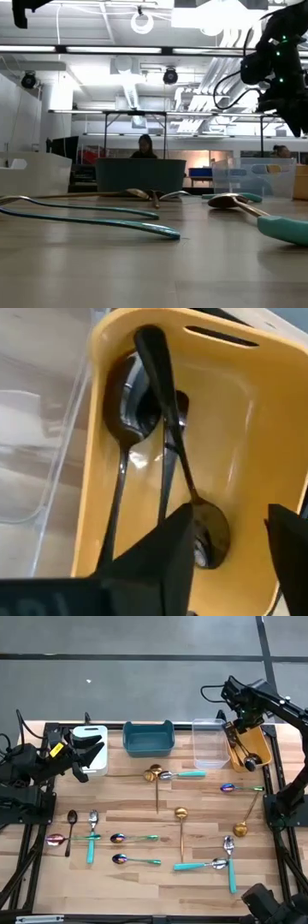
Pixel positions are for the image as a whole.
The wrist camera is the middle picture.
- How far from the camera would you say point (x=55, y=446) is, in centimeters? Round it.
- I'd say 23 centimeters.
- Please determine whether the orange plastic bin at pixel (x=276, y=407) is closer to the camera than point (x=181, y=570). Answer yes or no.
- No
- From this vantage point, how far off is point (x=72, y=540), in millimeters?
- Around 257 millimeters.
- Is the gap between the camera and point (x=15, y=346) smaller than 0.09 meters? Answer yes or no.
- No
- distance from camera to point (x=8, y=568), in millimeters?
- Maybe 255 millimeters.
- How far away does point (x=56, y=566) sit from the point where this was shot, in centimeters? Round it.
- It's about 26 centimeters away.
